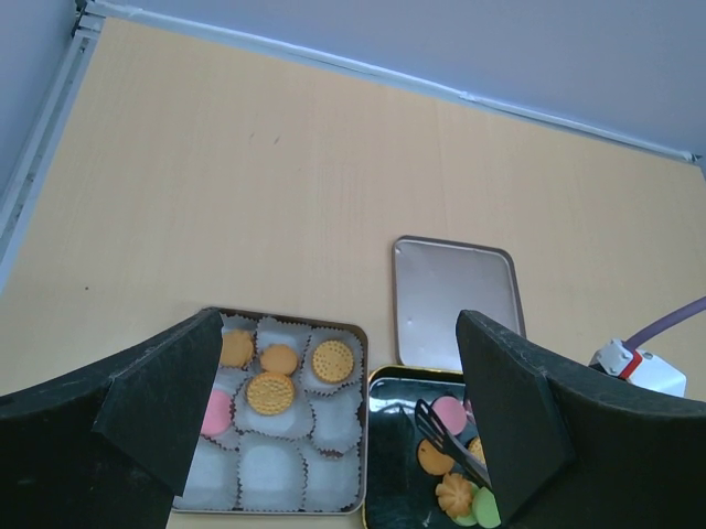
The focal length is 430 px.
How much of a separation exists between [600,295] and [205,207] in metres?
0.578

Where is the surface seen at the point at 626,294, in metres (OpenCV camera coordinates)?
(0.420, 0.038, 0.666)

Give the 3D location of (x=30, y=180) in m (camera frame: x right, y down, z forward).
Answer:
(-0.364, -0.101, 0.477)

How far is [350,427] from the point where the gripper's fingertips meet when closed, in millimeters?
331

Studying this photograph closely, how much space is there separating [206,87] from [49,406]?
0.605 meters

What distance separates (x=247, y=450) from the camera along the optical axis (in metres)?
0.416

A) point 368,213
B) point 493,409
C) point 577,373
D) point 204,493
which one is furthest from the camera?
point 368,213

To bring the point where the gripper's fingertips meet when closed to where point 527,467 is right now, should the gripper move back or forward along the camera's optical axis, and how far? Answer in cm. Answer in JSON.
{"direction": "back", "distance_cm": 5.7}

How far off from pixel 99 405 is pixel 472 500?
18.33 inches

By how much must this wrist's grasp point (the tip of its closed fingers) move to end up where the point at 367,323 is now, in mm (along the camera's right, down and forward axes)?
(20, 47, 372)

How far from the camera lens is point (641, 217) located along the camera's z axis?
75.1cm

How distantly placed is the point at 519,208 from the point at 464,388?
0.307 meters

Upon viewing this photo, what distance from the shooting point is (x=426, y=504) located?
45.6 cm

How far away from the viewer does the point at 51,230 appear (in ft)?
1.496

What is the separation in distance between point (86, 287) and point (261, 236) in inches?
7.61

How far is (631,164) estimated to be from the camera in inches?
31.70

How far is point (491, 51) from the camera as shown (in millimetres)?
680

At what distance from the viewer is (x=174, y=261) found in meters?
0.482

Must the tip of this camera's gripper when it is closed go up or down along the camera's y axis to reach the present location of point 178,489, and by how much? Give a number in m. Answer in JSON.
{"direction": "down", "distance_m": 0.043}

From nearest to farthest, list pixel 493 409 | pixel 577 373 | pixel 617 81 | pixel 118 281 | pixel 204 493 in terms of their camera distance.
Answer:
pixel 577 373, pixel 493 409, pixel 204 493, pixel 118 281, pixel 617 81

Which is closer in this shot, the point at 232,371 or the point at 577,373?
the point at 577,373

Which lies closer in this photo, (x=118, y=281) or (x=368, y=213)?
(x=118, y=281)

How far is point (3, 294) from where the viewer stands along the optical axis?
41.9 centimetres

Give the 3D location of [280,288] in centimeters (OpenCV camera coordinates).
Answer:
(-8.8, 2.1, 50.6)

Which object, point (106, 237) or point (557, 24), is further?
point (557, 24)

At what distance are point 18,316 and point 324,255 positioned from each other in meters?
0.322

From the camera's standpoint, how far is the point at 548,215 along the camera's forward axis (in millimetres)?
685
